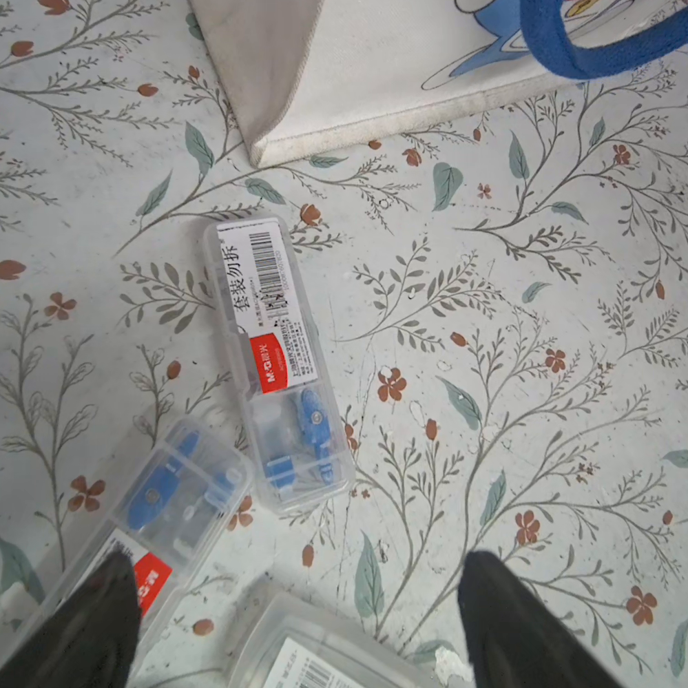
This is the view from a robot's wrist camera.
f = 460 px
how far in front of the tool tip is the paper barcode label at column 255, row 254, along the approach
Give it in cm. No need to be exact.
=> 14
Is 40 centimeters more than the distance from the fingertips to the canvas bag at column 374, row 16?
=> yes
How do I reposition the tool tip sideways and up or down so it's aimed at the blue strap handle in cm? No need to be exact. Count right and down as positive.
=> (10, -9)
Quick check: fingertips to the blue strap handle, along the approach axis, how far in cm? No need to be exact.
=> 16
Tell me the sideways distance I'd have to cover to line up with the paper barcode label at column 255, row 254. Give it in cm. No need to be exact. Use signs: + is right.
=> -3
